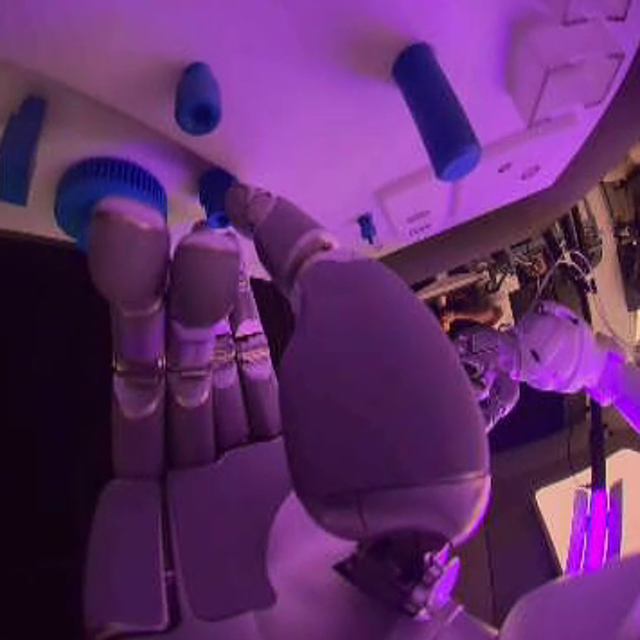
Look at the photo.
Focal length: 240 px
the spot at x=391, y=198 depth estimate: 0.167 metres
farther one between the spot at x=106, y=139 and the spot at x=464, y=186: The spot at x=464, y=186
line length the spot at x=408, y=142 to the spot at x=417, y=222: 0.123 metres
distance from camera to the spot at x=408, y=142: 0.110 metres
